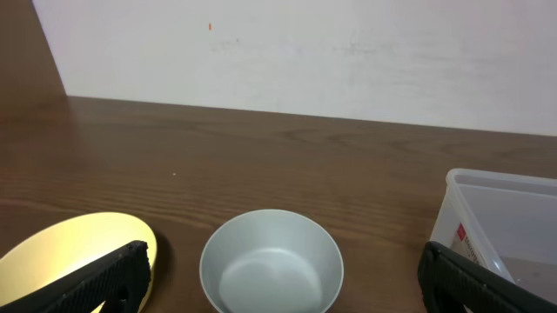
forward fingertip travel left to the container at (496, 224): 6.4 in
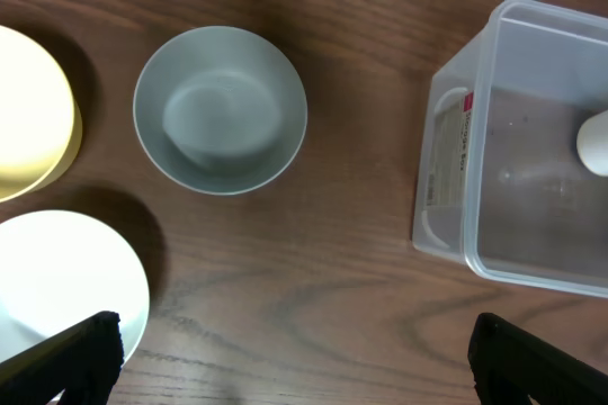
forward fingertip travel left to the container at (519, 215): 8.9 in
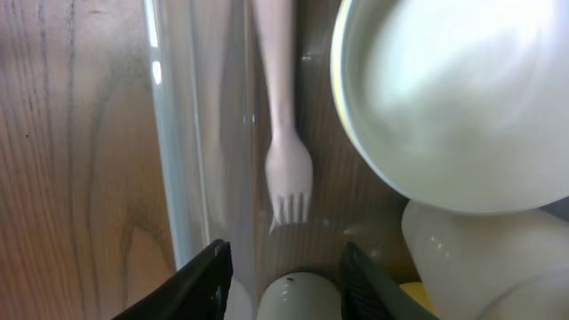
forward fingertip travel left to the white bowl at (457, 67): 3.6 in
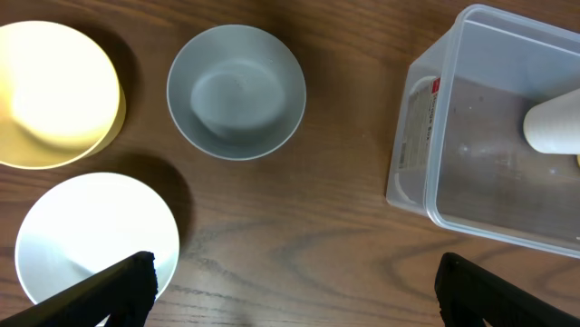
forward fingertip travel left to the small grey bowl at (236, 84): 9.2 in
